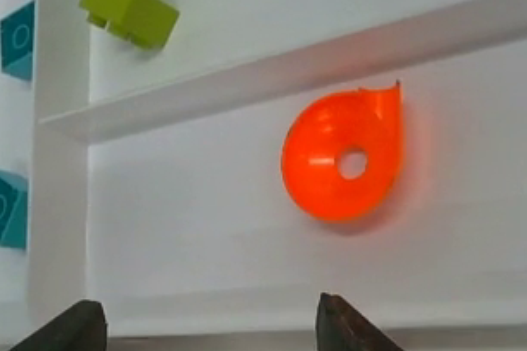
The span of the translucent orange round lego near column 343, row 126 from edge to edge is 5 centimetres.
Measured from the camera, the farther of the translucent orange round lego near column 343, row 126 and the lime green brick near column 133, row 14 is the lime green brick.
